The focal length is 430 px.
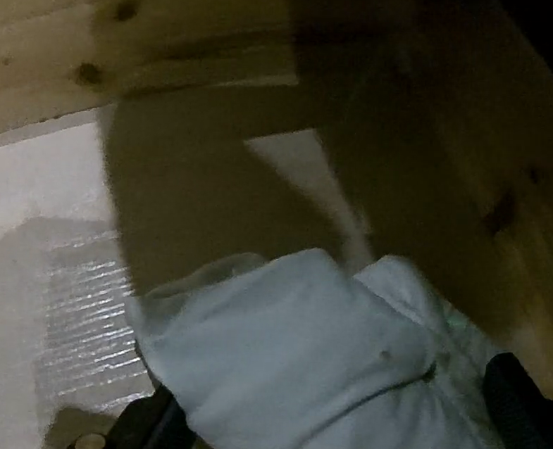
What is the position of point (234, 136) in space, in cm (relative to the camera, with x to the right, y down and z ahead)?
(-1.6, -3.3, 16.1)

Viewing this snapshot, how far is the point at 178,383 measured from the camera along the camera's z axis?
0.318ft

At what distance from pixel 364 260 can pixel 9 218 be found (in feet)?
0.416

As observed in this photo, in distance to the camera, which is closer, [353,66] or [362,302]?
[362,302]

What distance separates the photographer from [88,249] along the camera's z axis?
0.434 feet

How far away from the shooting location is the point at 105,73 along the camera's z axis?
14.6 centimetres

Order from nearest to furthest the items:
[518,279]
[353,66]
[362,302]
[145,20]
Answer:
[362,302] → [145,20] → [518,279] → [353,66]

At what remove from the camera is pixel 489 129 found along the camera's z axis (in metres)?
0.156

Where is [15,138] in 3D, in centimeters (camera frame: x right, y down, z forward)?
(-10.1, -3.3, 14.2)

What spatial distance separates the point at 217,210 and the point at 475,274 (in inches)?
3.99

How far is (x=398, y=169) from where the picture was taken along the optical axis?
0.561ft

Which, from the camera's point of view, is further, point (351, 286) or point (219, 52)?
point (219, 52)

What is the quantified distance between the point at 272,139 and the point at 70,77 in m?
0.081

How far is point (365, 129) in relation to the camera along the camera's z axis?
0.578 feet

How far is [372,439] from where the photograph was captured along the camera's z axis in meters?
0.087

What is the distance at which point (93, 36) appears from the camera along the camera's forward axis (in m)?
0.128

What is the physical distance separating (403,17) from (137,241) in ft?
0.468

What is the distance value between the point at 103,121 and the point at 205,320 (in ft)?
0.305

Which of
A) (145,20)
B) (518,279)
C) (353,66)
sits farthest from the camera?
(353,66)

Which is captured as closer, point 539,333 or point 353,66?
point 539,333

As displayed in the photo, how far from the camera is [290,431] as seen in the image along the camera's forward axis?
89mm

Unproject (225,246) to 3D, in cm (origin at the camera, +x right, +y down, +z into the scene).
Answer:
(-1.7, 0.7, 14.3)
